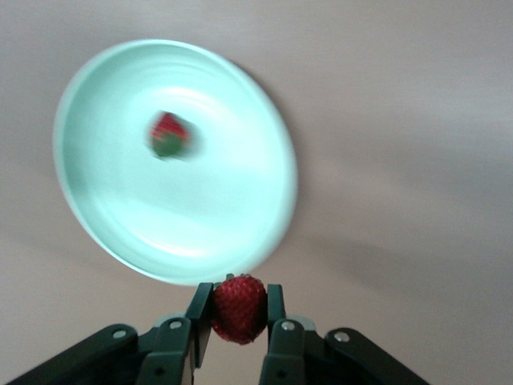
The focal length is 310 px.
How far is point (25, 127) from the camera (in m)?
0.290
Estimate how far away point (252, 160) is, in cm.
24.6
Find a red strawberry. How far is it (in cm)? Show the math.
Location: (239, 312)
Edges: (238, 342), (241, 275)
Apparent size = √((241 − 238)² + (342 − 275)²) = 67 px
Physical size ≈ 3.0 cm
Depth = focal length × physical size ÷ apparent size = 310 × 3.0 ÷ 67 = 13.9 cm
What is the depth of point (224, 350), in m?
0.328
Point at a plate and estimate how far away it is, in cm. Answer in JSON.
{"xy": [195, 216], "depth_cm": 27.3}
